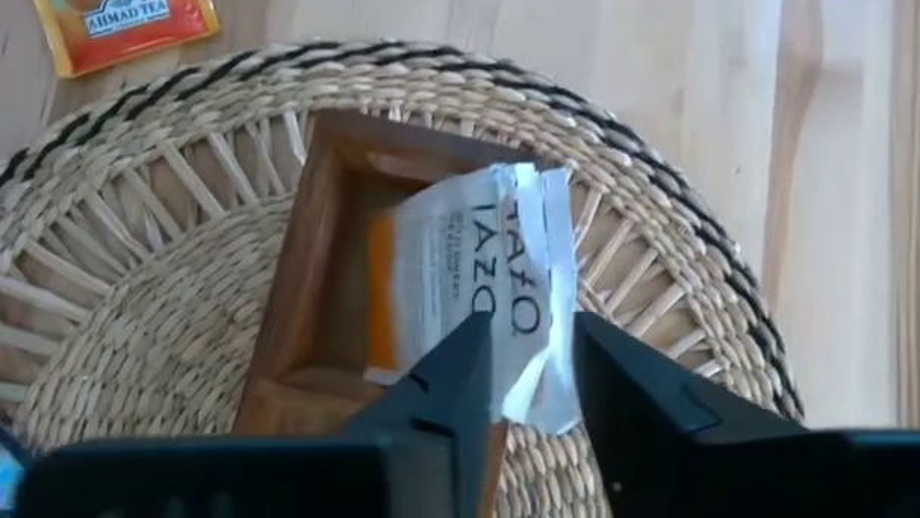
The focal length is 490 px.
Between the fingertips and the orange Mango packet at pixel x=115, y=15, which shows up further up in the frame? the orange Mango packet at pixel x=115, y=15
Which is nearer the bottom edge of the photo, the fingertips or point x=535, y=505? point x=535, y=505
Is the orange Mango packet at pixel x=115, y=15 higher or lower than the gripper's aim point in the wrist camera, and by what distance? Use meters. up: 0.075 metres
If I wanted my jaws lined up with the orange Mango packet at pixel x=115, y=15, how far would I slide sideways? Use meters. left: 0.170 metres
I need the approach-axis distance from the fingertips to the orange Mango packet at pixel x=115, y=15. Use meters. about 0.129 metres
